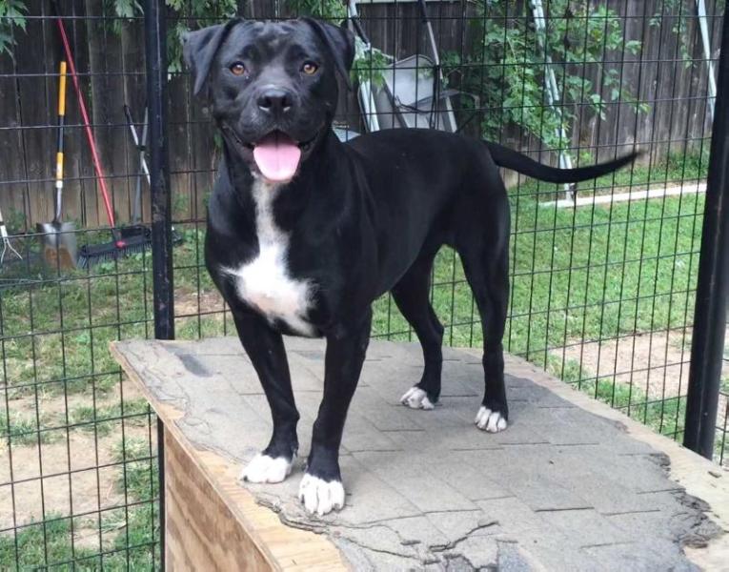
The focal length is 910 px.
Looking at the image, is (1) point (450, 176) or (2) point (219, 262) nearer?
(2) point (219, 262)

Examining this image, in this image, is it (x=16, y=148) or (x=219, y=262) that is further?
(x=16, y=148)

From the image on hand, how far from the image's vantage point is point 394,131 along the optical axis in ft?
8.84

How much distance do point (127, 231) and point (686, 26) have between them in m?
5.33

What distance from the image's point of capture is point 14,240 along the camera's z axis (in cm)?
470

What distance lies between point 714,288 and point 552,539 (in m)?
1.59

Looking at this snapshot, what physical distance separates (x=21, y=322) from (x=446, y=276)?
2.52 metres

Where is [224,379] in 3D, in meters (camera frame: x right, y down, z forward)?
(-0.44, 0.29, 2.82)

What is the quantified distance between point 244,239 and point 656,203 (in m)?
5.84

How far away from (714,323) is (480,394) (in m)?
0.93

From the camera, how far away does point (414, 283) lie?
298cm

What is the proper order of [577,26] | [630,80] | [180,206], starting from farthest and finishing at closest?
[630,80] → [577,26] → [180,206]

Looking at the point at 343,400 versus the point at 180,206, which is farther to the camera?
the point at 180,206

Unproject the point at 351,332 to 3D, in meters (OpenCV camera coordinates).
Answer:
(-0.03, 0.11, 2.11)

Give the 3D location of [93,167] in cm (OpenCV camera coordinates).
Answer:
(-156, -68, 521)

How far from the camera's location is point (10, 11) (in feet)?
15.0

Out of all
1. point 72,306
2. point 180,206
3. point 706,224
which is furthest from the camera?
point 72,306

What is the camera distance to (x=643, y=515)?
2203mm

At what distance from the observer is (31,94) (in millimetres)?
5465

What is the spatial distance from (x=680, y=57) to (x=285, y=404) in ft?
18.5

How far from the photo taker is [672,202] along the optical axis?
7.36 metres

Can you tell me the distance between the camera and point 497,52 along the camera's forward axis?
647 cm

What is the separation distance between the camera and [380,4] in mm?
5719
